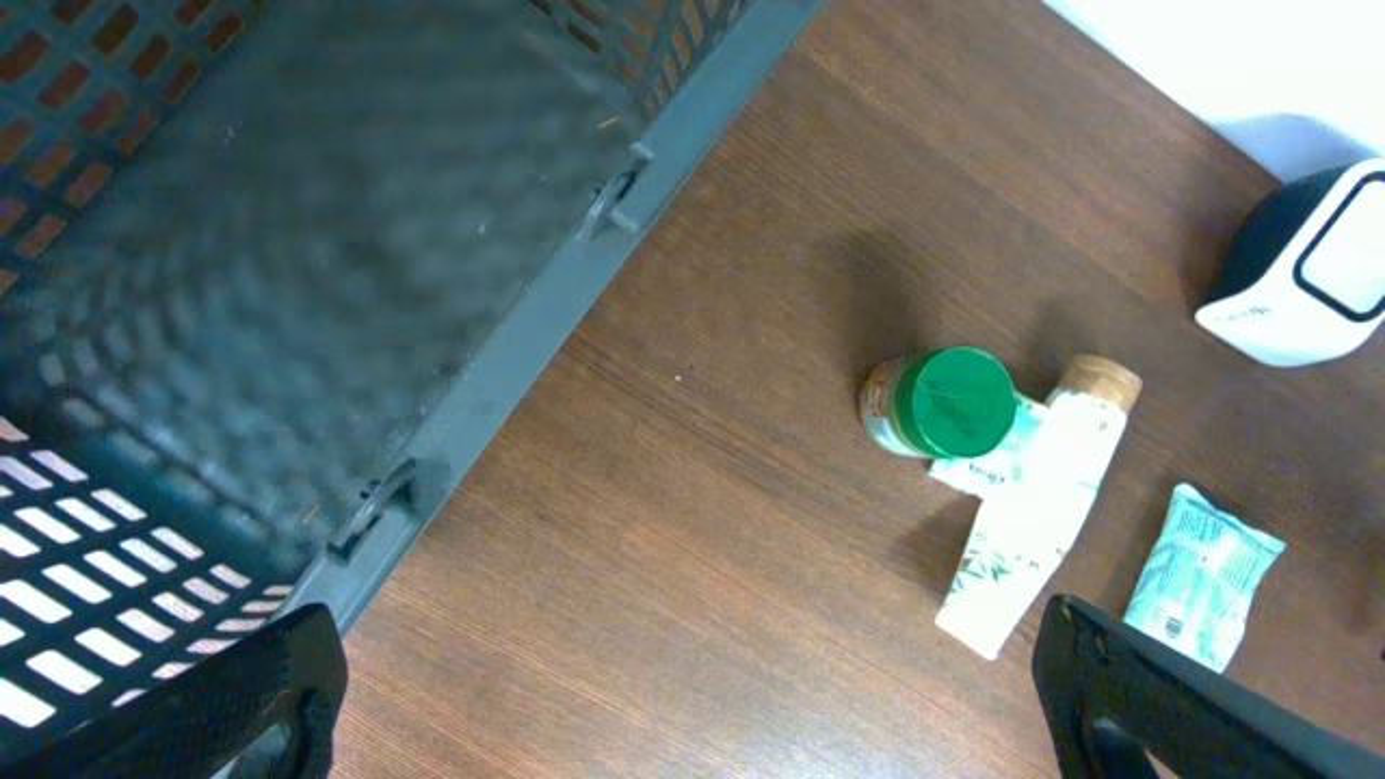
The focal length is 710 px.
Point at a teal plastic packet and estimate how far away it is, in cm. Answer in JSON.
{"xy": [1215, 555], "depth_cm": 50.2}
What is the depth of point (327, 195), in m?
0.438
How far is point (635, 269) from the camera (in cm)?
46.8
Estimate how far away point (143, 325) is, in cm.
41.7
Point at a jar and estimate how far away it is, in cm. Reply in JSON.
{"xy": [940, 401], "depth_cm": 40.6}
